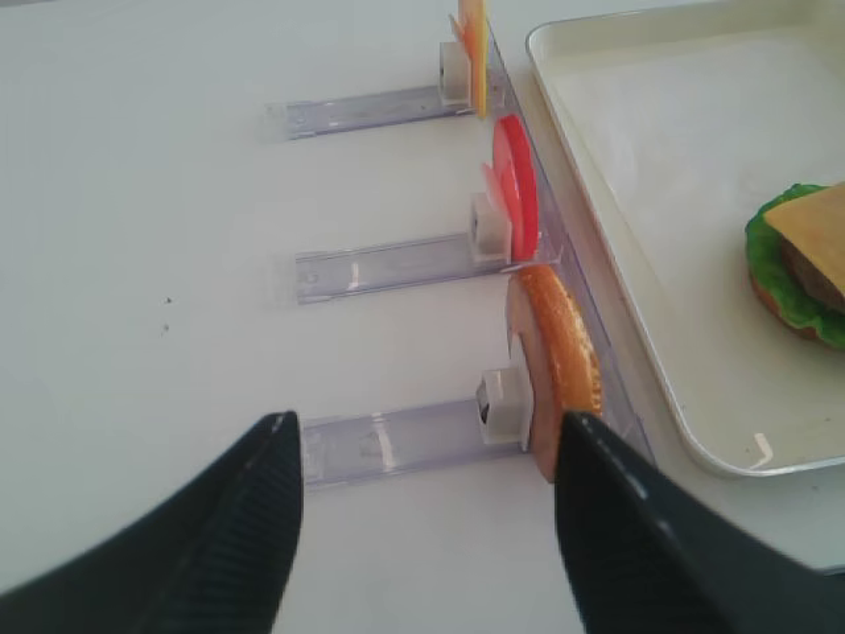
Q: The tray near [693, 111], left or right of the fingertips, and how much?
A: That's 0.196 m right.
Q: how far forward must the claw go to be level with the tray near [693, 111]
A: That'd be 0.377 m.
Q: lateral offset of the cheese slice near [811, 221] from the gripper fingers?
A: Estimate: 0.201 m right.
